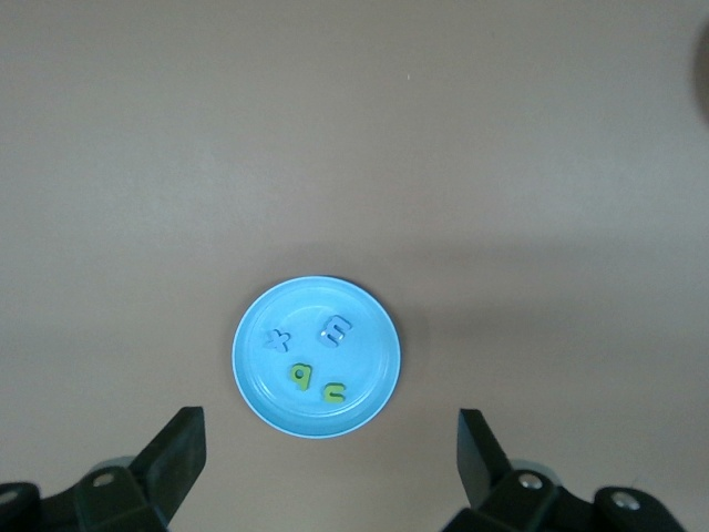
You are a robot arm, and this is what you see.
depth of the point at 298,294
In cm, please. 52.1 cm.
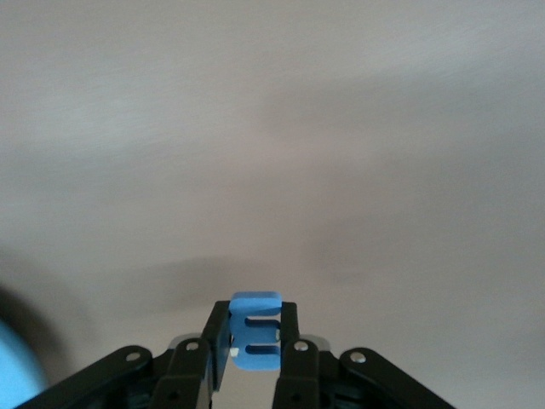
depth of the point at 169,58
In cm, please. 19.4 cm.
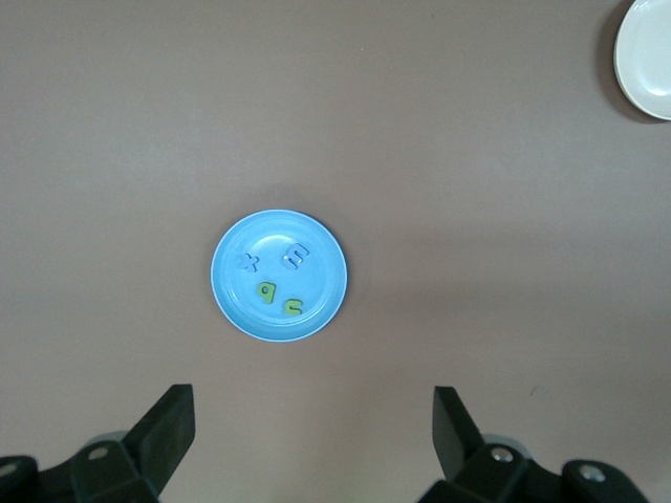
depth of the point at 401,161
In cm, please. 60.4 cm.
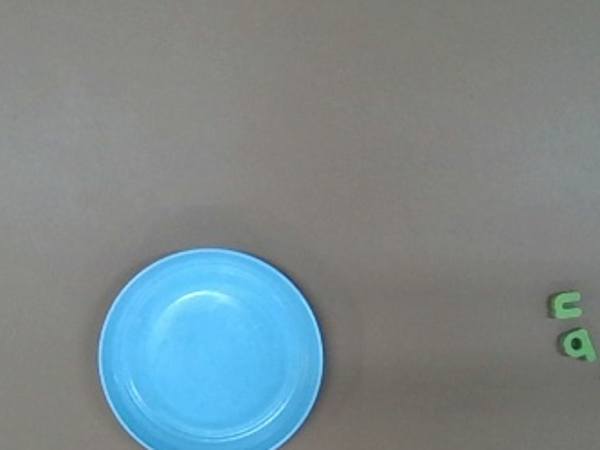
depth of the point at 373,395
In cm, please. 64.4 cm.
